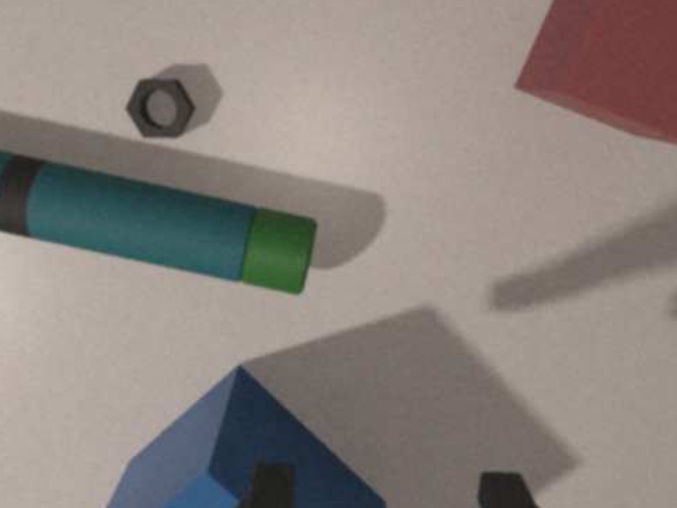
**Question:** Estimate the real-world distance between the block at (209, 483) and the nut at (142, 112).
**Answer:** 3.2 inches

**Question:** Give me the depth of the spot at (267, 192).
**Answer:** 5.9 inches

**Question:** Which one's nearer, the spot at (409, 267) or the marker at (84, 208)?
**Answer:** the marker at (84, 208)

